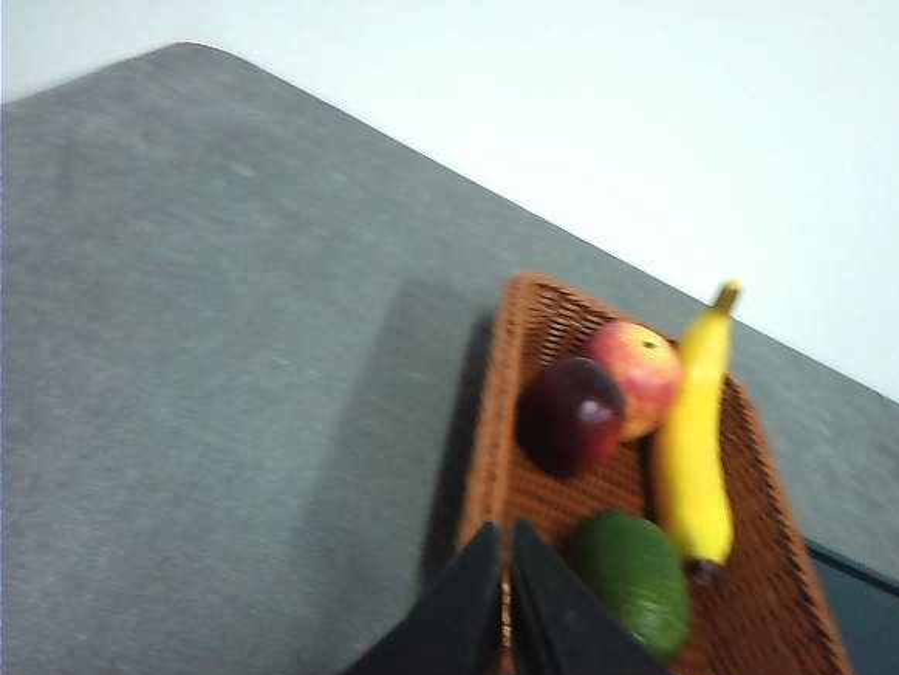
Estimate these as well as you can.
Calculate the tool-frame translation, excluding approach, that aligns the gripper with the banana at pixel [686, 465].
right by 107 millimetres and down by 129 millimetres

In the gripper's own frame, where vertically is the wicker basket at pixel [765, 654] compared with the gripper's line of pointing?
down by 182 millimetres

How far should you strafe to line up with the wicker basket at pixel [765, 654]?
right by 127 millimetres

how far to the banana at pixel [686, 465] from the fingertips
319 millimetres

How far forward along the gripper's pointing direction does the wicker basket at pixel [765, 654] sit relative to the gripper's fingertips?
173 millimetres

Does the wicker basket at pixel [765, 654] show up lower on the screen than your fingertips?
yes

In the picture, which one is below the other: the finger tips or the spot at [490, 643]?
the spot at [490, 643]

